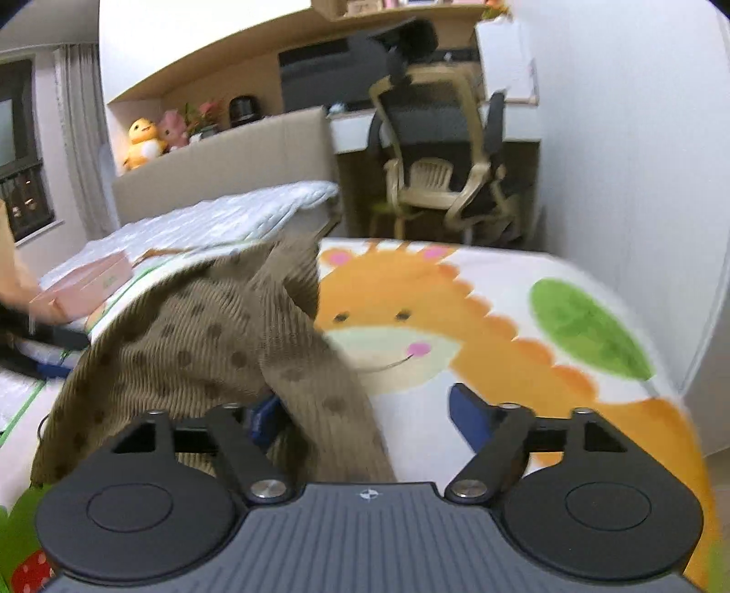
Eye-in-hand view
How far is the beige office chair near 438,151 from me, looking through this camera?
1237 millimeters

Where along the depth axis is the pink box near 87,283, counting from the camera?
487 millimeters

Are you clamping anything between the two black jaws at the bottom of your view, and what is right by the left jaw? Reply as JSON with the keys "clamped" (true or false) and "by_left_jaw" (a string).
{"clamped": false, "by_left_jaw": "brown polka-dot cloth"}

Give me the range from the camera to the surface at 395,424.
200 millimeters

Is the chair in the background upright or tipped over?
Upright

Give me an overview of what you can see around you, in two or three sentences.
I'm in what looks like a bedroom, over a surface with a colourful cartoon print, with a brown spotted cloth in front of me. Behind it are a bed with a padded headboard and a light-coloured cover, a pink box, and a chair by a desk. A yellow and a pink plush toy sit near the headboard, and a window with a grey curtain is on the left.

